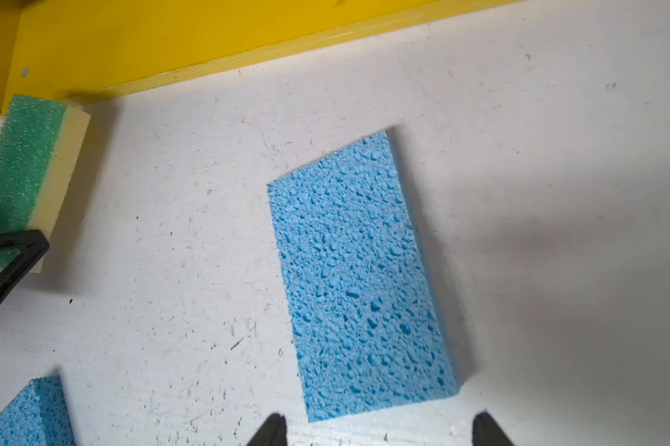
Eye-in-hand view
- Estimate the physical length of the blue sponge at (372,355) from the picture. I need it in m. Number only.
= 0.118
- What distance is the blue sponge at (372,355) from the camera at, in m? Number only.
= 0.158
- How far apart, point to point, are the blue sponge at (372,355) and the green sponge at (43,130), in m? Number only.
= 0.278
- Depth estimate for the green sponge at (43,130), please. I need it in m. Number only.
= 0.243
